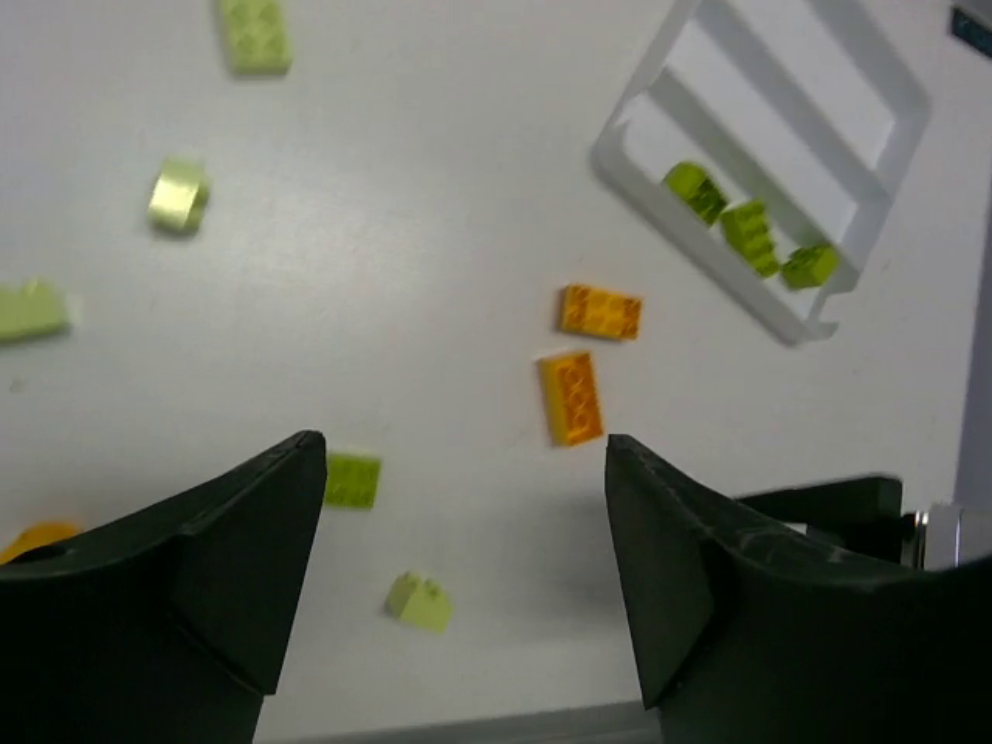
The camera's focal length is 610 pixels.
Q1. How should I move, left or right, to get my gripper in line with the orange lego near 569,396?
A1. Should be right.

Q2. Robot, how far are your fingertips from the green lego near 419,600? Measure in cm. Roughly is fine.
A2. Estimated at 26 cm.

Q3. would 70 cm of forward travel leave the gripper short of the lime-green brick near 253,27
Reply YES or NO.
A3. NO

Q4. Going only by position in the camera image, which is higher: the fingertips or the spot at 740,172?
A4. In the camera image, the spot at 740,172 appears higher than the fingertips.

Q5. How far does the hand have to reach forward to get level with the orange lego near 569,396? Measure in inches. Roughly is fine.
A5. Looks like 7 in.

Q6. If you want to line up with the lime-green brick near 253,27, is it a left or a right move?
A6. Looks like left.

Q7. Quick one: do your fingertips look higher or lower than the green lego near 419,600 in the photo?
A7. The fingertips are higher in the photo.

